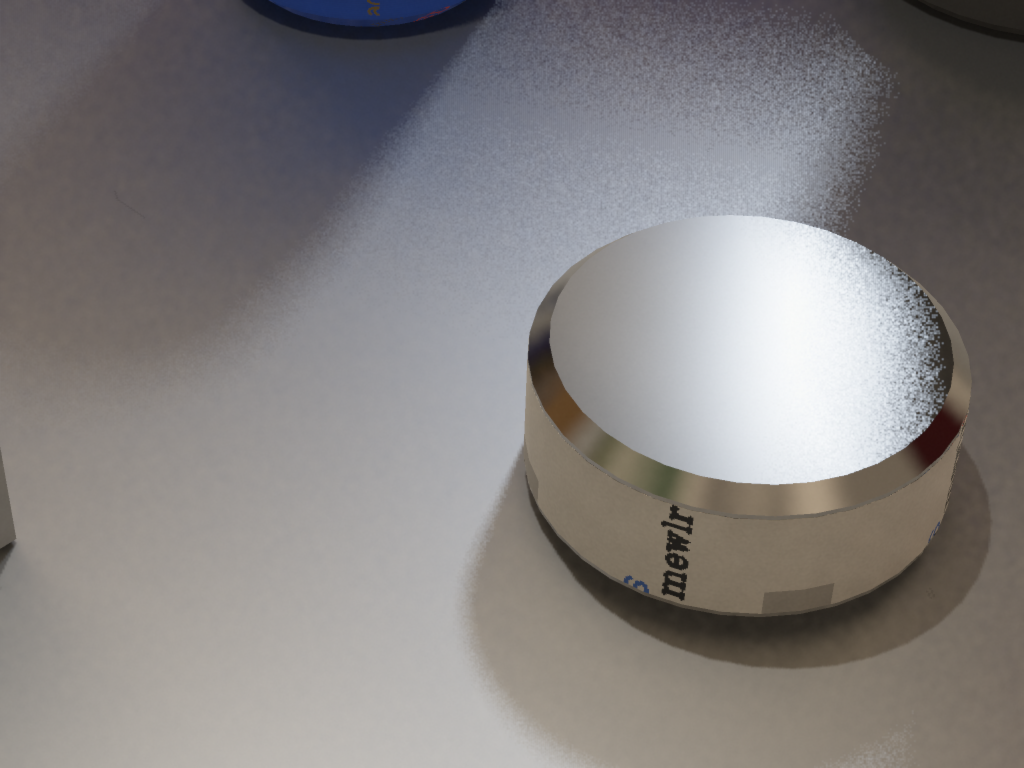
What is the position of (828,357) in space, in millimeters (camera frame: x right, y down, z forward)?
(60, -5, 436)

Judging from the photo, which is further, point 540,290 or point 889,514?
point 540,290

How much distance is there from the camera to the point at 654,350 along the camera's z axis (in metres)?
0.437

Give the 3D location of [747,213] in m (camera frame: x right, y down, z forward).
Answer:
(0.054, -0.039, 0.525)

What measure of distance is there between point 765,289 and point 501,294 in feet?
0.238

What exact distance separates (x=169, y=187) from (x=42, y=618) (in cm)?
13.1

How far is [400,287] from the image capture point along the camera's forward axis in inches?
19.78

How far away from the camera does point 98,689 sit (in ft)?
1.371

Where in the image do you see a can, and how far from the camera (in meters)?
(743, 415), 0.424 meters

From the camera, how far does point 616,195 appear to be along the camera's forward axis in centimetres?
52.8

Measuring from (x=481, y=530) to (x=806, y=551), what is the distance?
2.64 inches

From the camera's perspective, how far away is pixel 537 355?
0.438 m

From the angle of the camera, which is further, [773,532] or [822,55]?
[822,55]

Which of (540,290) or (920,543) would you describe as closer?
(920,543)

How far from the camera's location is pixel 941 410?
427 millimetres

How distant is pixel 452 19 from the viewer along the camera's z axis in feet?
1.900

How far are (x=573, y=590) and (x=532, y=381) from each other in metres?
0.041

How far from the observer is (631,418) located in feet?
1.387
